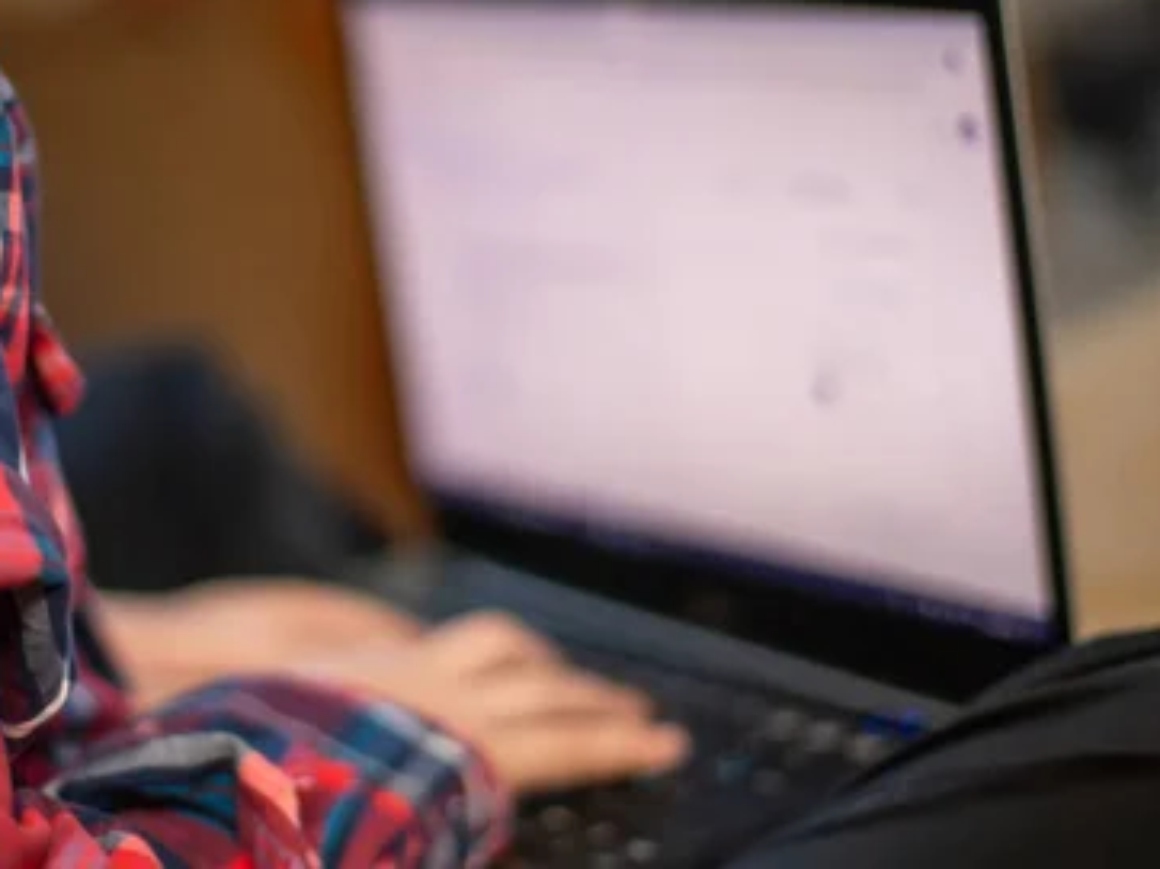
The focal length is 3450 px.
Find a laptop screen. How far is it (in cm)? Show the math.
Location: (712, 283)
Edge pixels: (347, 27), (1052, 553)
Apparent size = sqrt((1052 - 347)^2 + (553 - 27)^2) = 880 px
Physical size: about 31.0 cm
Depth = focal length * physical size / apparent size = 3450 * 31.0 / 880 = 121.5 cm
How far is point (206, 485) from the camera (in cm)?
162.8
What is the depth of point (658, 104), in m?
1.210
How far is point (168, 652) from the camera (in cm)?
131.4
